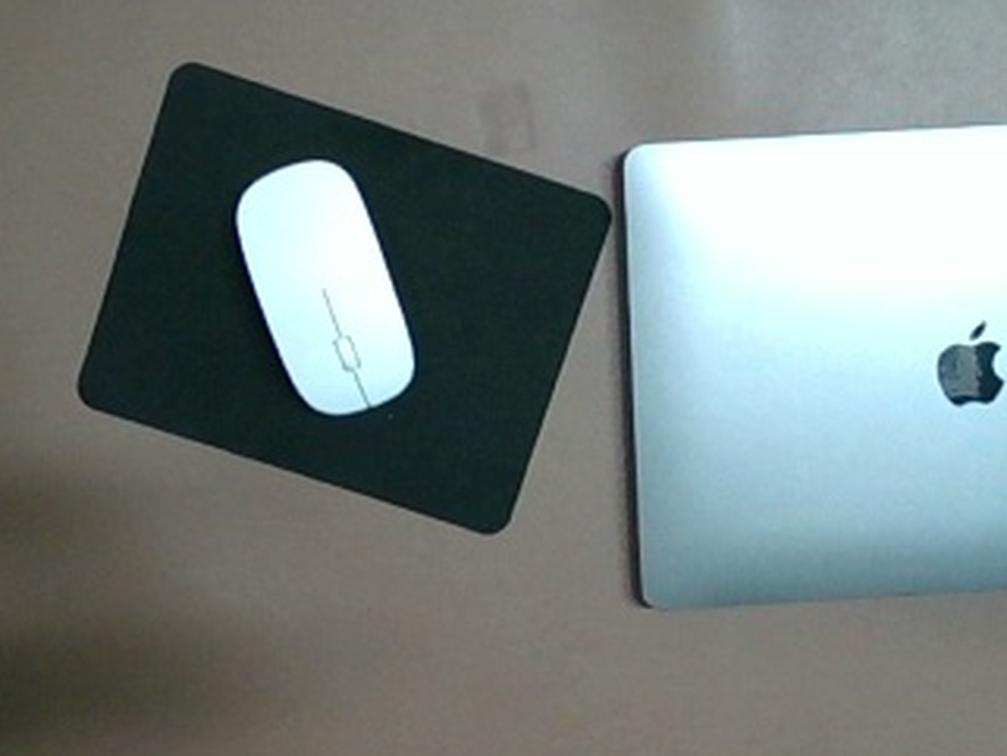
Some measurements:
Question: Which side edge of the frame is the silver laptop farthest from: right or left?
[A] right
[B] left
Answer: B

Question: Would it be a mistake to say the mouse is bigger than the silver laptop?
[A] no
[B] yes
Answer: B

Question: An instruction says 'move ___ from the mouse to reach the silver laptop' in the camera's view. Which word would make it wrong, right or left?
[A] left
[B] right
Answer: A

Question: If a hand at the photo's centre reaches for the mouse, does it go left or right?
[A] left
[B] right
Answer: A

Question: Would the mouse slide through a gap that the silver laptop only barely fits through?
[A] yes
[B] no
Answer: A

